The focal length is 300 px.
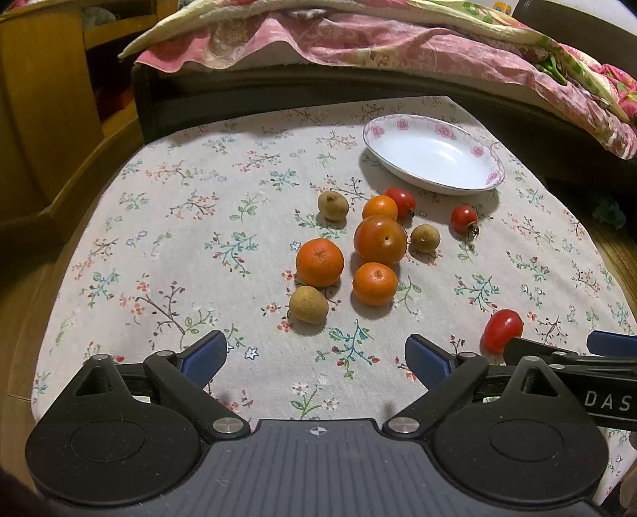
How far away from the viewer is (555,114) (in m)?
0.464

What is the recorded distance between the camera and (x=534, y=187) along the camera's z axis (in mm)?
342

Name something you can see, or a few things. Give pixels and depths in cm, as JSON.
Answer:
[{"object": "shallow white dish", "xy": [398, 125], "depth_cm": 37.7}, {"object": "large reddish-orange plum", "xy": [380, 240], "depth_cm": 21.8}, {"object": "floral tablecloth", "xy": [179, 223], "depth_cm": 26.2}]

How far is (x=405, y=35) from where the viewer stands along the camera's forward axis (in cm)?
36.2

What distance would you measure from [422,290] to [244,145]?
29.3 cm

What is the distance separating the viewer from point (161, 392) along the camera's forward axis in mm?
74

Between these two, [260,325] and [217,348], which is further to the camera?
[260,325]

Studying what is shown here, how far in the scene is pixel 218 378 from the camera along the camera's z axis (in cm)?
17.8

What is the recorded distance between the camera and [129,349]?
179 millimetres

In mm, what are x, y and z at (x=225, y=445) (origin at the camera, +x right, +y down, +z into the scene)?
(-21, 38, 54)

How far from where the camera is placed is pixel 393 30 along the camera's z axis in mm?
359

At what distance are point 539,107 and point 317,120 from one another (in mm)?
514

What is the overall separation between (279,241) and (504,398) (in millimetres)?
221

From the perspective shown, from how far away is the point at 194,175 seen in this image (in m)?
0.315

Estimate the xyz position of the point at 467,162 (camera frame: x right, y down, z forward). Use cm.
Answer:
(19.7, -14.5, 35.1)

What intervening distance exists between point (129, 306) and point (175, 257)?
0.060 meters

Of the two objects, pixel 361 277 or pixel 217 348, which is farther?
pixel 361 277

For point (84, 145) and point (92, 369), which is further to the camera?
point (84, 145)
